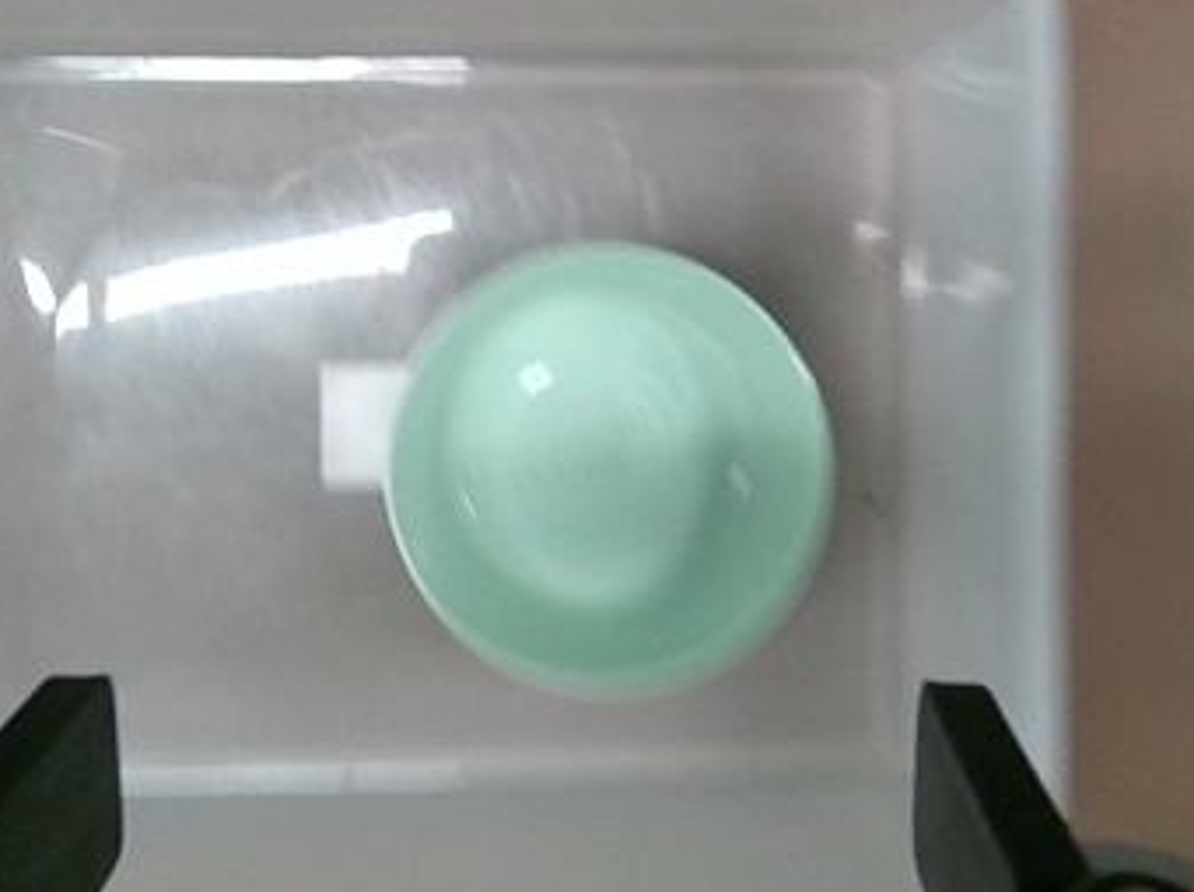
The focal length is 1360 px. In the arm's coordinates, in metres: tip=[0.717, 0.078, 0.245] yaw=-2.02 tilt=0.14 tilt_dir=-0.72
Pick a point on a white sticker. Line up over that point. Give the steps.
White sticker: pixel (362, 393)
Going straight down, the gripper lands at: (542, 497)
Gap right in the image ≈ -0.054 m
Gap up in the image ≈ 0.033 m
Image right, in the arm's axes = (cos(yaw), sin(yaw)) = (cos(-2.02), sin(-2.02)) = (-0.434, -0.901)
Image up, in the arm's axes = (-sin(yaw), cos(yaw)) = (0.901, -0.434)
Move = gap right × image right + gap up × image up = -0.054 × (-0.434, -0.901) + 0.033 × (0.901, -0.434) = (0.053, 0.034) m
Goal = tip + move = (0.717, 0.078) + (0.053, 0.034) = (0.770, 0.112) m
Length of the move = √(0.053² + 0.034²) = 0.063 m
Lined up before moving (within 0.02 m)? 0.063 ≥ 0.02, so no
